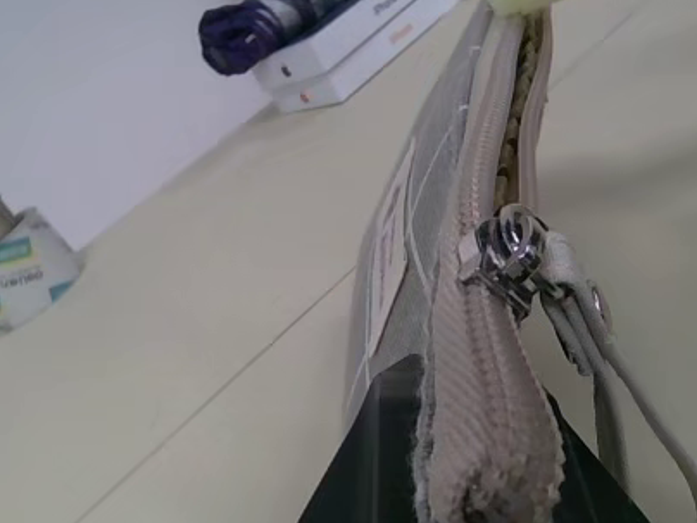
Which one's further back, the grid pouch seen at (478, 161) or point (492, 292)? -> Probably the grid pouch seen at (478, 161).
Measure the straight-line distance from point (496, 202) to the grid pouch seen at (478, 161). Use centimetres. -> Straight line: 0.8 cm.
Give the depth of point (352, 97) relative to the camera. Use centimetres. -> It's about 54.3 cm away.
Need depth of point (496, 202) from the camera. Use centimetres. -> 9.4 cm from the camera.
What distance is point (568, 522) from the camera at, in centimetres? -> 6.1 cm from the camera.
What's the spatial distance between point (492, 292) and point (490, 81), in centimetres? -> I get 5.0 cm.
